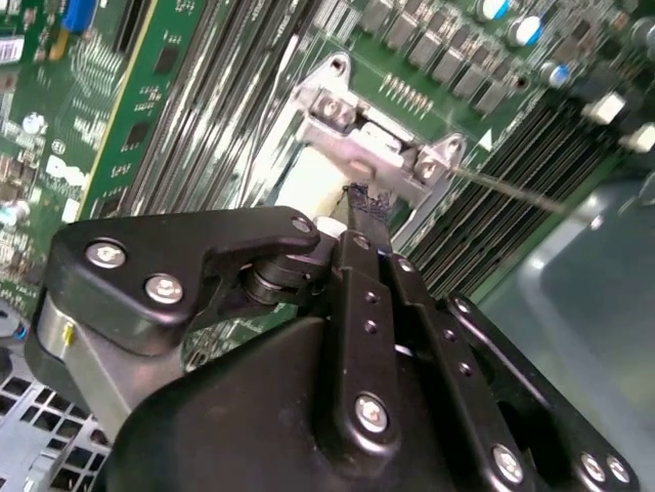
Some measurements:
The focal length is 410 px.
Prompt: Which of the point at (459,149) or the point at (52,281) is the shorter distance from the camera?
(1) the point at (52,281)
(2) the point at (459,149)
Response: 1

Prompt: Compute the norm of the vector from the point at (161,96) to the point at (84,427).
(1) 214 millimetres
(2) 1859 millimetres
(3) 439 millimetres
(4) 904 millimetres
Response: 1

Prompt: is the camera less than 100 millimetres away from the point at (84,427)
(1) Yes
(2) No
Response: 2

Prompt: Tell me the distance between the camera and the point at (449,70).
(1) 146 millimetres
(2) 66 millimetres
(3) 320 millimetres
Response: 1

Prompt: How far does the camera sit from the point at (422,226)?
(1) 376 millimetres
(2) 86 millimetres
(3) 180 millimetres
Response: 3

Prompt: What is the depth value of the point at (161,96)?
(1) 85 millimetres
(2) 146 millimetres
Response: 2

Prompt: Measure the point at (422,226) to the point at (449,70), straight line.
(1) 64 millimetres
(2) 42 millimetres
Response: 1

